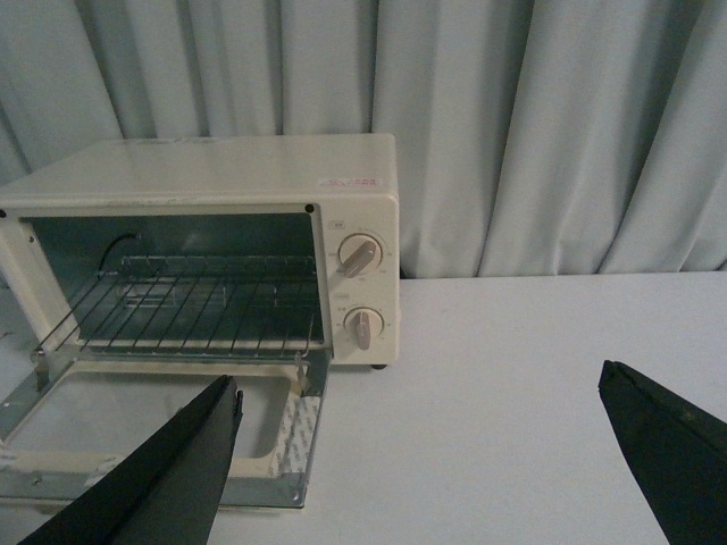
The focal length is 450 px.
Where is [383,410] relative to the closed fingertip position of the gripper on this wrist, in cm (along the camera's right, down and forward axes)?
(1.1, 10.5, 33.4)

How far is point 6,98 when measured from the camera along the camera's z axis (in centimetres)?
49.8

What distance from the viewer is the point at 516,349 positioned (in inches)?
20.00

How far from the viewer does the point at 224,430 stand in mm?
91

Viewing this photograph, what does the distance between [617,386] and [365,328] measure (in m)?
0.32

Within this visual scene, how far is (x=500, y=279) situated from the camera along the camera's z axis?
24.87 inches

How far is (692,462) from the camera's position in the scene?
7.5 cm

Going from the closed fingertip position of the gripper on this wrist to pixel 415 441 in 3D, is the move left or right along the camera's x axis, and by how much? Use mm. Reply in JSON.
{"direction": "right", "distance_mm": 38}

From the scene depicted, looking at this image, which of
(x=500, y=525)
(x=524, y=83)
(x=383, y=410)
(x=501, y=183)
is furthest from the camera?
(x=501, y=183)

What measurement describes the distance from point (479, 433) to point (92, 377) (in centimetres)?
40.0

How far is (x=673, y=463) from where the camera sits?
79mm

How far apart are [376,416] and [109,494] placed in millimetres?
380

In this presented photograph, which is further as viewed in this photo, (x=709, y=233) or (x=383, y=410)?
(x=709, y=233)

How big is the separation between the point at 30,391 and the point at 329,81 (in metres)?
0.45

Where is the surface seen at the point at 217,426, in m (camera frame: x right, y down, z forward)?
(-0.029, 0.029, 0.088)

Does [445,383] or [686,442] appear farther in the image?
[445,383]

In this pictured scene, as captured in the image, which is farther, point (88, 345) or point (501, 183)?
point (501, 183)

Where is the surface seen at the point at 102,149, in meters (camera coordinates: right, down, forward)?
(-0.293, -0.145, 0.504)

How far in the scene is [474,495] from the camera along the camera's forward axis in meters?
0.36

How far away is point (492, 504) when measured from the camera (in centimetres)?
35.1

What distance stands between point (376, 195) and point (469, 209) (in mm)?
258

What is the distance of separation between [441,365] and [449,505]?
0.529ft

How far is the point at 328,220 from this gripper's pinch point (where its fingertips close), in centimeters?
27.8

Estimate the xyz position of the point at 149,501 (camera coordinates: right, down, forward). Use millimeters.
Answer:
(-32, 33, 67)

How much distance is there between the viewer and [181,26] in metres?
0.48

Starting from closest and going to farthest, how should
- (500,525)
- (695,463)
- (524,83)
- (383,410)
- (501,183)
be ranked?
(695,463) → (500,525) → (383,410) → (524,83) → (501,183)

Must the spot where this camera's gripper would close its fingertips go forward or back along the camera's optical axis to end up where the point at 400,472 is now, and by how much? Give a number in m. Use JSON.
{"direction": "forward", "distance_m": 0.277}
